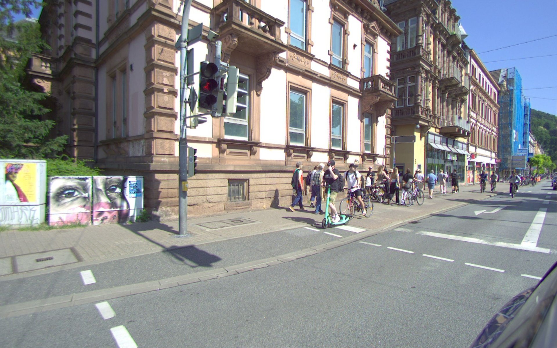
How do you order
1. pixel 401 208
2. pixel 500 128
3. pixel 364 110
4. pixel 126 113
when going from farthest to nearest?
1. pixel 500 128
2. pixel 364 110
3. pixel 401 208
4. pixel 126 113

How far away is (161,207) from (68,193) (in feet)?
6.95

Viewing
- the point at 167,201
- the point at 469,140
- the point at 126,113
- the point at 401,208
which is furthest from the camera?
the point at 469,140

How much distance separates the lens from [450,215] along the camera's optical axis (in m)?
10.5

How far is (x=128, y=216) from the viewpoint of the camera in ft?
24.5

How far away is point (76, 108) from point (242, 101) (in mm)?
9371

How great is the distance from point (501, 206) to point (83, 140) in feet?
60.4

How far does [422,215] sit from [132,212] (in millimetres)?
9233

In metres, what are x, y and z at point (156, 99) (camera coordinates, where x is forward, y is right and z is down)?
(7.84, -3.22, -1.88)

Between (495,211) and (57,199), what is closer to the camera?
(57,199)

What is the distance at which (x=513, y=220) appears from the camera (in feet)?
30.6

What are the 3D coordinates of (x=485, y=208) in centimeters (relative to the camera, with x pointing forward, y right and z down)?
(1265, 927, 160)

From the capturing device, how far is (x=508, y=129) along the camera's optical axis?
52.8m

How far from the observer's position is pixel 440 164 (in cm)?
2577

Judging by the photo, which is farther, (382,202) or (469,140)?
(469,140)

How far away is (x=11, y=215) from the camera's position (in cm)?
638

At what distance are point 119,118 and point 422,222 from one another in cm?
1056

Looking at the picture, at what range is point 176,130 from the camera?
8.33 meters

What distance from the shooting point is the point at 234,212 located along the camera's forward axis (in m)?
9.43

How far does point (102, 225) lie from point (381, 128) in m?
15.7

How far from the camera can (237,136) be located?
10.0m

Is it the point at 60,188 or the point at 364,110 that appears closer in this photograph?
the point at 60,188

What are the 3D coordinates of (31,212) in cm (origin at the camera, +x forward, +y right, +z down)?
(649, -547, 90)
